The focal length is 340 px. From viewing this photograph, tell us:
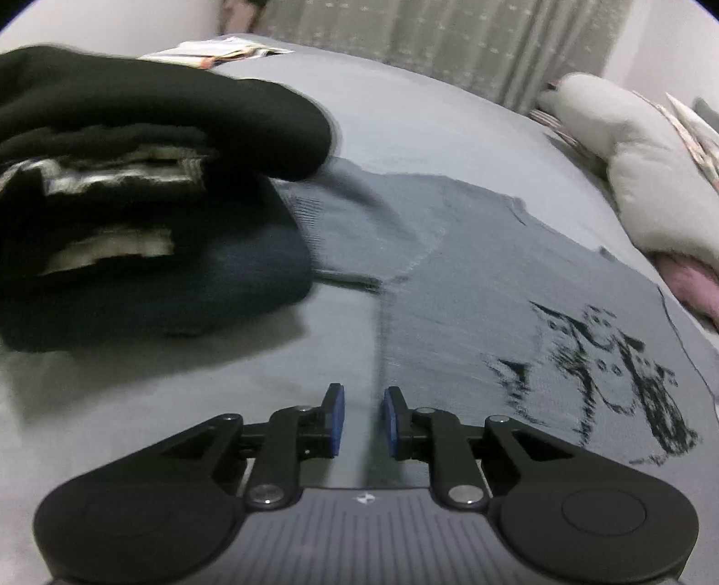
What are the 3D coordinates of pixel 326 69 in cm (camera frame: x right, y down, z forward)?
(-9.3, -61.3, 78.8)

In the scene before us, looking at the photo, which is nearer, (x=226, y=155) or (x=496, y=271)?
(x=226, y=155)

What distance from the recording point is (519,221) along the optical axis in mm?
366

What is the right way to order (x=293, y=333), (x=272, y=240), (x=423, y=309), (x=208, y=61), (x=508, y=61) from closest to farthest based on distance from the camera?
1. (x=272, y=240)
2. (x=293, y=333)
3. (x=423, y=309)
4. (x=208, y=61)
5. (x=508, y=61)

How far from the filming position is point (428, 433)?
0.09m

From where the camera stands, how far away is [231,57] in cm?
76.2

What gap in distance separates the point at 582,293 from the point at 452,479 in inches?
12.58

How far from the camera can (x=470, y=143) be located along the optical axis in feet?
1.82

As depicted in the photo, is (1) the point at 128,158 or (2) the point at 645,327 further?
(2) the point at 645,327

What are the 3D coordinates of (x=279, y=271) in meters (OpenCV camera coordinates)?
(-0.039, -0.011, 0.163)

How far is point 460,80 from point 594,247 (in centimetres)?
198.6

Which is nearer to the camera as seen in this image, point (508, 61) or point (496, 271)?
point (496, 271)

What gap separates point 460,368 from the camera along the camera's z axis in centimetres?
19.4

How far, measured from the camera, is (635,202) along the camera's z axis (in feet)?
1.64

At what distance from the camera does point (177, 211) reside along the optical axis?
12.3 centimetres

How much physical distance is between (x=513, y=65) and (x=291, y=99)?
2.30m

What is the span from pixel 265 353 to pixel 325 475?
73mm

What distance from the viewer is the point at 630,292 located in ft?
1.12

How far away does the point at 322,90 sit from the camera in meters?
0.60

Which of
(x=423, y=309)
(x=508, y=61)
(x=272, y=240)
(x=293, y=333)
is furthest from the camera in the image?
(x=508, y=61)

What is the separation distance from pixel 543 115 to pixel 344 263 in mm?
2213

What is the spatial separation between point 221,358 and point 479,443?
5.35 inches

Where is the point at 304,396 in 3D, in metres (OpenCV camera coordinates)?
(-0.028, 0.053, 0.167)
